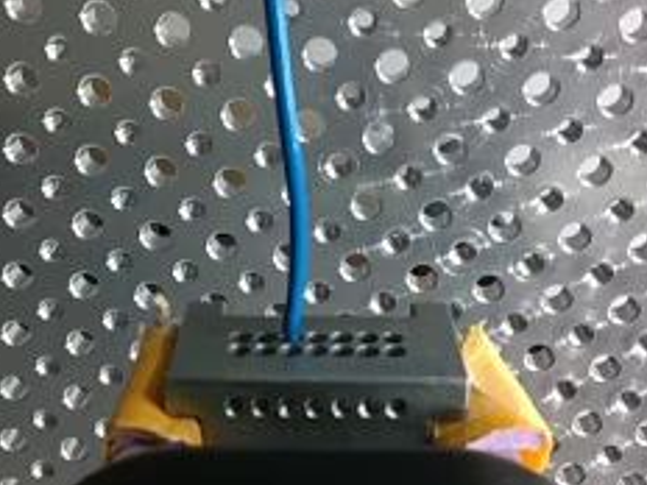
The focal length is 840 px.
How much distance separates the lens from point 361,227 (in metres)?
0.24

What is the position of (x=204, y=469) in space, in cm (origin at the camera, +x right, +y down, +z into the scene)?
(-1.1, 2.2, 8.0)

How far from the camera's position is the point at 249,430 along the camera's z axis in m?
0.12

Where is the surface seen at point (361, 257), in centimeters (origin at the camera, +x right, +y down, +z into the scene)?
(1.1, 0.5, 25.2)

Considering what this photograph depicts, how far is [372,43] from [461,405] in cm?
13.2

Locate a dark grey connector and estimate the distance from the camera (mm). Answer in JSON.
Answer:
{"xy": [316, 352], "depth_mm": 122}

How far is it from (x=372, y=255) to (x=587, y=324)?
68mm

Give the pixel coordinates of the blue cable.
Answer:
(285,132)

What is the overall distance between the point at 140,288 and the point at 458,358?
155mm

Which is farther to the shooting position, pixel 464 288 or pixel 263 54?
pixel 464 288

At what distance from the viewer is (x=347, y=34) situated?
0.22 meters

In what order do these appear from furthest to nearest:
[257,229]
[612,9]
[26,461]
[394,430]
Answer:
[26,461]
[257,229]
[612,9]
[394,430]

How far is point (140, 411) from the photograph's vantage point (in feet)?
0.39

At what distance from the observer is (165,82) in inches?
9.04

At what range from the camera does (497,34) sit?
0.22m

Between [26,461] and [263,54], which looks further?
[26,461]

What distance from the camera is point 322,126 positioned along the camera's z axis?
0.23 metres

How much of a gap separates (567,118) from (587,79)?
11 mm

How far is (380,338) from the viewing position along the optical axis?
12.4 cm
